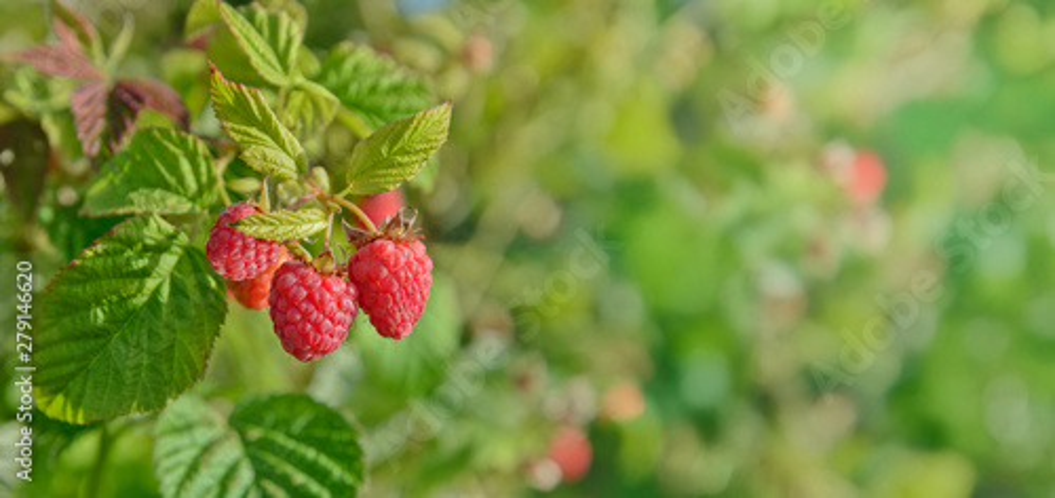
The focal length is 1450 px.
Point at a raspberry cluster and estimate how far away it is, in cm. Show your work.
Pixel: (325, 283)
Edge pixels: (209, 262), (427, 292)
Apparent span = √((427 − 209)² + (292 − 262)²) = 220 px
Physical span ≈ 4.6 cm
Depth = focal length × physical span ÷ apparent span = 1450 × 4.6 ÷ 220 = 30.3 cm
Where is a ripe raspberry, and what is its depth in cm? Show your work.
Pixel: (391, 277)
Edge pixels: (385, 226), (399, 338)
Apparent span = √((399 − 385)² + (338 − 226)²) = 113 px
Physical span ≈ 2.4 cm
Depth = focal length × physical span ÷ apparent span = 1450 × 2.4 ÷ 113 = 30.8 cm
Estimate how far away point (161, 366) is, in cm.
30.0
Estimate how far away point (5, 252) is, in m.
0.40
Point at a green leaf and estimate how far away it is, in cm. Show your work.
Pixel: (127, 323)
Edge pixels: (51, 416), (188, 243)
Apparent span = √((188 − 51)² + (416 − 243)²) = 221 px
Physical span ≈ 4.6 cm
Depth = focal length × physical span ÷ apparent span = 1450 × 4.6 ÷ 221 = 30.2 cm
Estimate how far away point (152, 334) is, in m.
0.30
